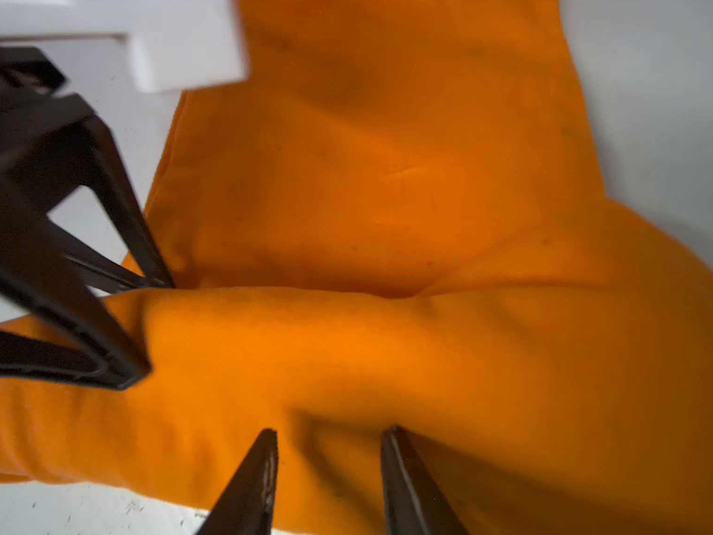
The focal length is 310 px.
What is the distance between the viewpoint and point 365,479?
100 millimetres

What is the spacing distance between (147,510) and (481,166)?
0.24m

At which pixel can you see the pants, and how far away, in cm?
(329, 472), 10.1 cm

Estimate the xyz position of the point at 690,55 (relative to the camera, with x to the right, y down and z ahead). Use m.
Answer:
(0.182, -0.109, 0.190)

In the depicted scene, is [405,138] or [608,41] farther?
[608,41]

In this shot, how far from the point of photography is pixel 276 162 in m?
0.19

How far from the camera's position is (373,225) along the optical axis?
0.556 ft

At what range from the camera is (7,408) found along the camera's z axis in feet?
0.36

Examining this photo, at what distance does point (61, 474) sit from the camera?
0.11 meters

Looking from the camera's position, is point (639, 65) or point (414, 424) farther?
point (639, 65)

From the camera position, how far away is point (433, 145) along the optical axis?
17.9cm

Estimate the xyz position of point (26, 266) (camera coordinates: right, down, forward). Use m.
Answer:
(-0.072, 0.000, 0.062)

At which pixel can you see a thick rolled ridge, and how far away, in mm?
(363, 346), 103 mm

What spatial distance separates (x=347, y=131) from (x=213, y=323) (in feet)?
0.43

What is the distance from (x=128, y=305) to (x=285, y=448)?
7.8cm

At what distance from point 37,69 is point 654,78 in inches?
11.23

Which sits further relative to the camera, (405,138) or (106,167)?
(405,138)

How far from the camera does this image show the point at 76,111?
9.5cm

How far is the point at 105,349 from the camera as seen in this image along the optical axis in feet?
0.30
